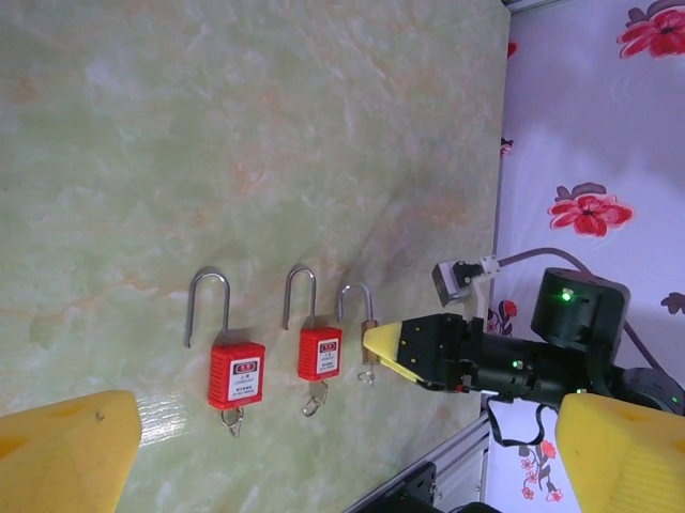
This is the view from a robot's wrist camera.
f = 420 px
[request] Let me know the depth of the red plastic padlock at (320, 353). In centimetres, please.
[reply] 38.9 centimetres
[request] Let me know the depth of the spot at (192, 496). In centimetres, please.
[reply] 32.1 centimetres
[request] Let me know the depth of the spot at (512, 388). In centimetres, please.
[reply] 37.3 centimetres
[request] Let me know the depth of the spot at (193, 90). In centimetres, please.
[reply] 29.8 centimetres
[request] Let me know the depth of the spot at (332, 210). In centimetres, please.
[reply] 41.5 centimetres
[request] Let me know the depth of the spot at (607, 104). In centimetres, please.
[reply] 65.6 centimetres
